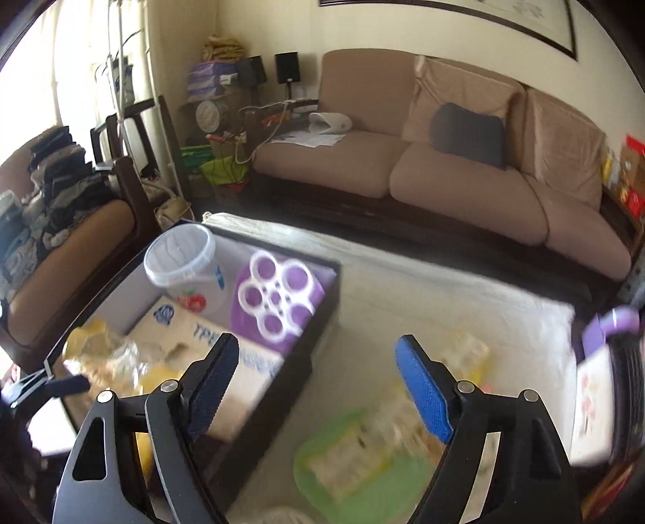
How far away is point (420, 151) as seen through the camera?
888mm

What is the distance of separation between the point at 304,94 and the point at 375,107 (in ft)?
1.918

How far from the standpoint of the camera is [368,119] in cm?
112.6

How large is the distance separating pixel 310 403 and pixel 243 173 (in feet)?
3.935

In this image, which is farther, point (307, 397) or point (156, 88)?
point (156, 88)

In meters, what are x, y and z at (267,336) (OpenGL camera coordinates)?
(-0.063, -0.087, -0.301)

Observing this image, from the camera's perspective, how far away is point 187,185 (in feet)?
3.971

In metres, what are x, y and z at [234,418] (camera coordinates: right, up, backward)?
(-0.088, -0.161, -0.217)

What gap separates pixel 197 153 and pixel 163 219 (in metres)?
0.594

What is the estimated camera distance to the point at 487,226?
69.3cm

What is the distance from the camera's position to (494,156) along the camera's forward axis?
793mm

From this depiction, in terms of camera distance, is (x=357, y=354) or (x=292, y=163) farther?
(x=292, y=163)

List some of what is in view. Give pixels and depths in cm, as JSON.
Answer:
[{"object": "table", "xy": [403, 282], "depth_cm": 38.2}]

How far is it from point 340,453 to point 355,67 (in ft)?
5.038

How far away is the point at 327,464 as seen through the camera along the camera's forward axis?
0.640 ft

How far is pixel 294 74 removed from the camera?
3.988ft

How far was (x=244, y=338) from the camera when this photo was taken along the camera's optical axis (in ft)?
0.987

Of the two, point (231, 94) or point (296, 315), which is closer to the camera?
point (296, 315)
